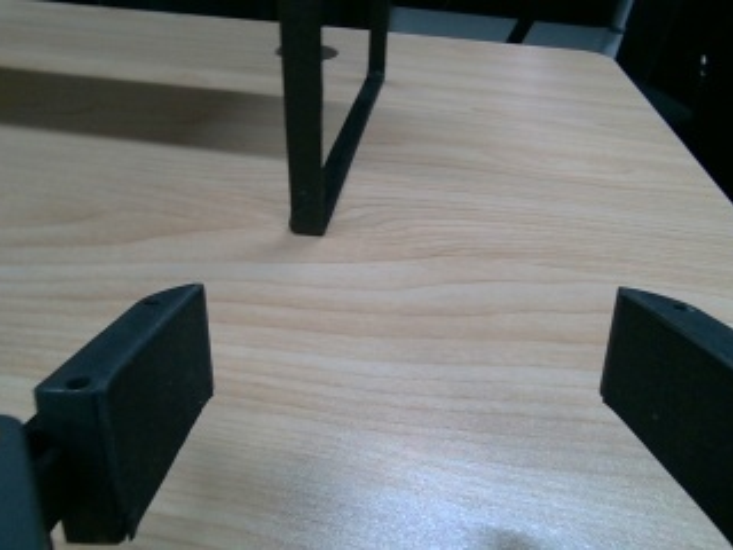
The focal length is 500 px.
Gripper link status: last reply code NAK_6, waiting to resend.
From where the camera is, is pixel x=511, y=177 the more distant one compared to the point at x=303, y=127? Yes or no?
Yes.
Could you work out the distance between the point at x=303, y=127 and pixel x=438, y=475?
7 inches.
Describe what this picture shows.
A light wood-grain tabletop is seen between two dark gripper jaws, with a black frame standing on it farther back.
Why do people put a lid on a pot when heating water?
A lid keeps the heat in, so the water boils sooner.
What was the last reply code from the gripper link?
The last reply code was NAK_6.
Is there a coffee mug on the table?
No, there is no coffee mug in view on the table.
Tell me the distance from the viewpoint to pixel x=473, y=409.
8 inches.
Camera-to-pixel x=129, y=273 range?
10 inches.
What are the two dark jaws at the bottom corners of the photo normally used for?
They are normally used to grip and hold objects.
